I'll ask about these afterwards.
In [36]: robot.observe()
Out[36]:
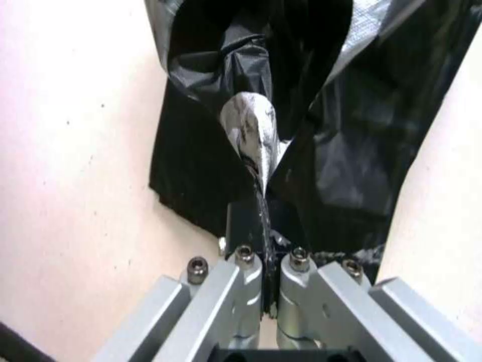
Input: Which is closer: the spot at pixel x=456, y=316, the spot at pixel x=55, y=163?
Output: spot at pixel x=456, y=316
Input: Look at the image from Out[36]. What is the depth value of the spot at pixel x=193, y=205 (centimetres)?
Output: 29.3
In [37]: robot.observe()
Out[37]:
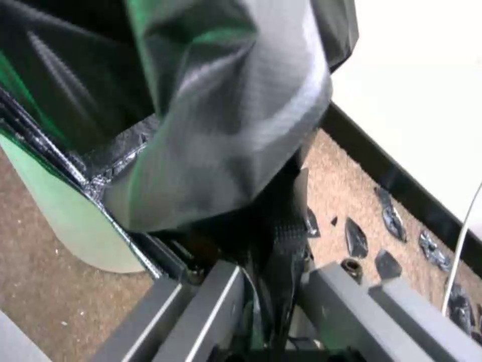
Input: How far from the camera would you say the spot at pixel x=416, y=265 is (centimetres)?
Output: 49.5
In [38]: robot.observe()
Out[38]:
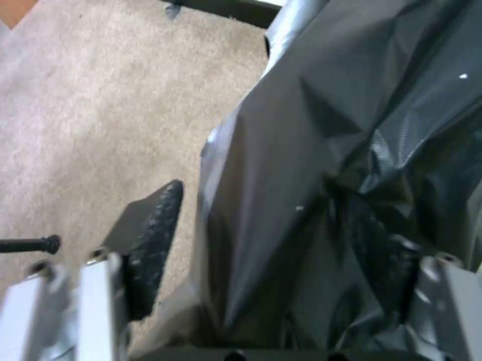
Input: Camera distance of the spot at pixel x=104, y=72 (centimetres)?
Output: 82.3
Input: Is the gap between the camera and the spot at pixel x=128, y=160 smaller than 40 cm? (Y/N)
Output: N.
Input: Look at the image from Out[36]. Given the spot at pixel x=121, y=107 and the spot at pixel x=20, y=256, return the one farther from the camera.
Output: spot at pixel x=20, y=256
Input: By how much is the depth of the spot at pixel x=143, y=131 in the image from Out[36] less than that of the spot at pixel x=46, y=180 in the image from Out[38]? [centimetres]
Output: 40.2
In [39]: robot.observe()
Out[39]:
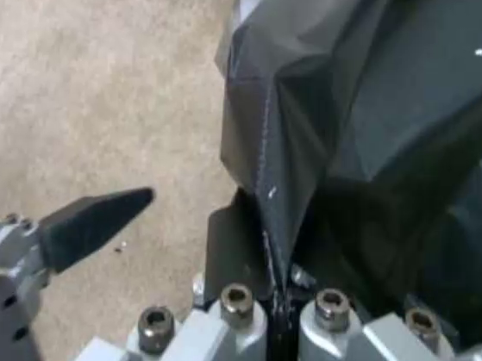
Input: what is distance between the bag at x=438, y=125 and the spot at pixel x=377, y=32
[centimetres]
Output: 2.7
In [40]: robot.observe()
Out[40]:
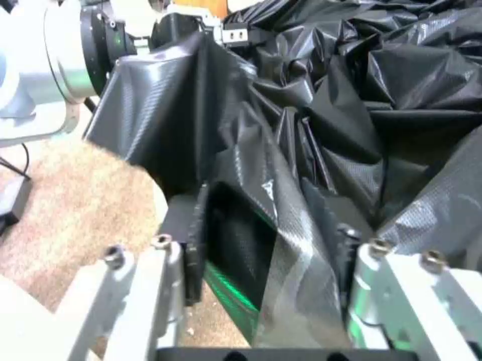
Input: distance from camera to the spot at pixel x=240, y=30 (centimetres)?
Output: 26.3
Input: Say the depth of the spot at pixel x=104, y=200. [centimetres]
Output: 71.1
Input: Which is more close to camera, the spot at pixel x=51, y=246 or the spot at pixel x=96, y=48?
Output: spot at pixel x=96, y=48
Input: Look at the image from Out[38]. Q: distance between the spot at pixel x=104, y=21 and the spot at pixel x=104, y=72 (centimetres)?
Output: 22.2
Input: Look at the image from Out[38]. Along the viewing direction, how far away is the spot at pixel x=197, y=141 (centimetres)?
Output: 60.3
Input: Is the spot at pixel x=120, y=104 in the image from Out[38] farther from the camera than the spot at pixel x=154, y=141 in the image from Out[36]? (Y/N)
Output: Y.
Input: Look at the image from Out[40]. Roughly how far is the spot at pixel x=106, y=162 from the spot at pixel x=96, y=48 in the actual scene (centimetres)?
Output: 66.4
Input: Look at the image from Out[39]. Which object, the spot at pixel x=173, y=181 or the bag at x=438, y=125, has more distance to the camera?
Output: spot at pixel x=173, y=181
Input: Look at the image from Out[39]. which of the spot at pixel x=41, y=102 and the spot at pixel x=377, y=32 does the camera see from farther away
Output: spot at pixel x=41, y=102
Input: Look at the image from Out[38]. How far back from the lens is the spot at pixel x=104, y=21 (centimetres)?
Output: 93.1
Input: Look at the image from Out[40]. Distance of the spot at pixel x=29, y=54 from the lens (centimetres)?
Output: 21.7
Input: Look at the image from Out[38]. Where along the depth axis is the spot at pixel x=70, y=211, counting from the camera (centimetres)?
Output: 65.8
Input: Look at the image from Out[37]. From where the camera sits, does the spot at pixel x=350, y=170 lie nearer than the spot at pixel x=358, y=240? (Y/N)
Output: N.
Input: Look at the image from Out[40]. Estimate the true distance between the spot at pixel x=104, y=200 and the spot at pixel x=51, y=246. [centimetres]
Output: 14.9
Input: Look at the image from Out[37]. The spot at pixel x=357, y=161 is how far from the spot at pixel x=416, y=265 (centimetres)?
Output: 19.7
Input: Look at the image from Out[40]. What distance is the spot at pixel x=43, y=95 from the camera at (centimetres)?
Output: 23.3
